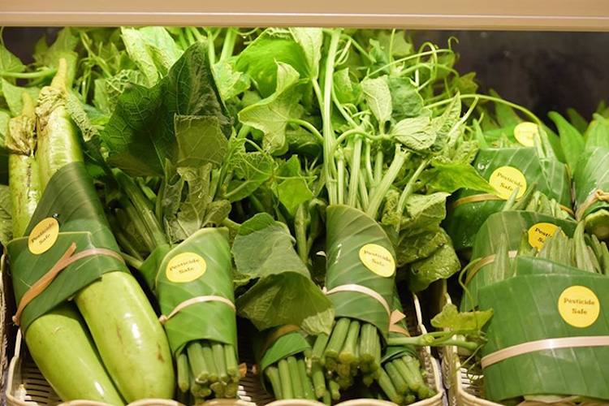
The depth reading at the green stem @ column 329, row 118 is 113.8 cm.
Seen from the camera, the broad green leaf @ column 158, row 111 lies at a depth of 102.8 cm.
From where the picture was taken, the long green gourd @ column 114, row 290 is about 97.2 cm away.
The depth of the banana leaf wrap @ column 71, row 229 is 100.3 cm.
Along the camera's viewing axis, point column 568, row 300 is 96.7 cm out.
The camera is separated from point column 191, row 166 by 102.5 cm.
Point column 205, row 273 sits 97.6 cm from the camera.
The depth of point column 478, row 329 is 98.3 cm.
